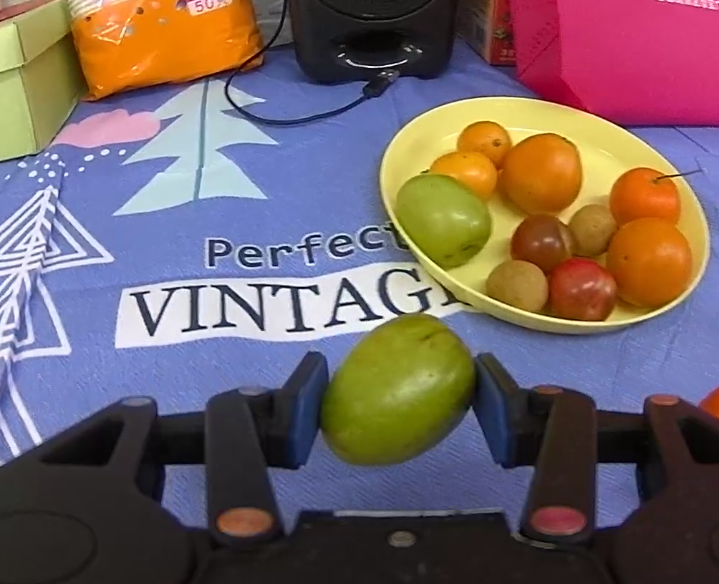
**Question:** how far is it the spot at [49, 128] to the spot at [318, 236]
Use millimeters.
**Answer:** ~227 millimeters

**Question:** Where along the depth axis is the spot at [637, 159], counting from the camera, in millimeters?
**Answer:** Around 302 millimeters.

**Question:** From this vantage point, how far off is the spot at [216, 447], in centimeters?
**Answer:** Close to 8.4 centimeters.

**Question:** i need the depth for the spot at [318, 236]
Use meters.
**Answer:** Close to 0.270 meters.

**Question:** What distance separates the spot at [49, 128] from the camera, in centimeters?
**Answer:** It's 32.4 centimeters away.

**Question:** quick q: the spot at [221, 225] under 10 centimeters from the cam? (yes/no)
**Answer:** no

